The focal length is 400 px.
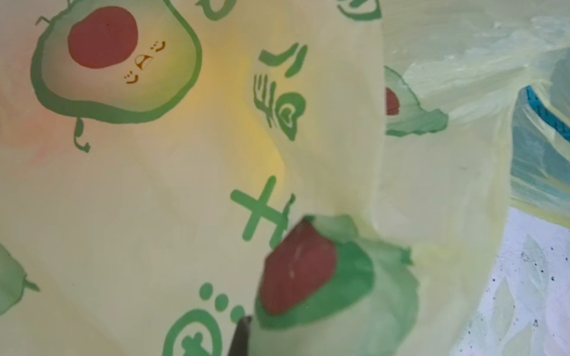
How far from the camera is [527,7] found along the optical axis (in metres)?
0.141

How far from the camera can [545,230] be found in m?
0.392

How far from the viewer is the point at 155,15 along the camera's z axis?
6.56 inches

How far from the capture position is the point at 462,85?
14.1 cm

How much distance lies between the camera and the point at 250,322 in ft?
0.270

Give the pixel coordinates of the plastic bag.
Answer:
(106, 169)

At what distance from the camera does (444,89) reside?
13.9 cm
